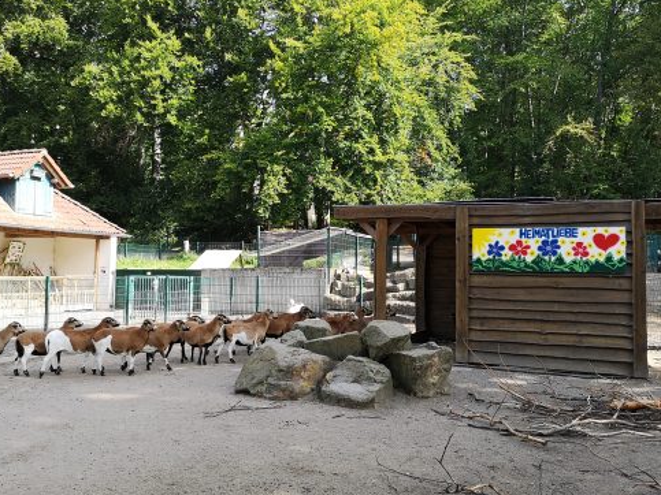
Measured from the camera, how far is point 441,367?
7.88 m

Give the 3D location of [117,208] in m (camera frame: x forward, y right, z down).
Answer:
(35.94, -12.60, -2.30)

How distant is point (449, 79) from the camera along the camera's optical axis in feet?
107

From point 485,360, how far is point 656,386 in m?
2.45

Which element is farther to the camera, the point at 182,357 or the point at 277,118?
the point at 277,118

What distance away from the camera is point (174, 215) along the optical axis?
1353 inches

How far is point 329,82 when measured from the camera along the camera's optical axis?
1108 inches

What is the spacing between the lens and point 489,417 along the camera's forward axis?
6436 millimetres

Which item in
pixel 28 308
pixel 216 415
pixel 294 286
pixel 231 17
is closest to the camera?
pixel 216 415

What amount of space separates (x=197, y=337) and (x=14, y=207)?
13.2 m

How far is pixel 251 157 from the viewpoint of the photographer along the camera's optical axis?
2887 centimetres

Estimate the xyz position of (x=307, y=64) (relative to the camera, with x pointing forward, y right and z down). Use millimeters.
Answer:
(27976, -1071, -8402)

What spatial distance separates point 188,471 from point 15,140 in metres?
34.8

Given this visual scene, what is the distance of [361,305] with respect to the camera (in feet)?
52.7

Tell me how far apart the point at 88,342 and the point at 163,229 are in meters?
25.9

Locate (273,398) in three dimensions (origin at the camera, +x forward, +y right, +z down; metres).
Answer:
(7.59, -0.72, 1.88)

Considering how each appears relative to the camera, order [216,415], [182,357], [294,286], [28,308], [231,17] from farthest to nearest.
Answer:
[231,17]
[294,286]
[28,308]
[182,357]
[216,415]

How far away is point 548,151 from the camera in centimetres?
3536

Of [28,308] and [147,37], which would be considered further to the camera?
[147,37]

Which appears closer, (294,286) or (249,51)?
(294,286)

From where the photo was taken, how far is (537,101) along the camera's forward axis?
3969 centimetres

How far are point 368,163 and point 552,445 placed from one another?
899 inches

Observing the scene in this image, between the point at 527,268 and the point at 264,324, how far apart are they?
477cm
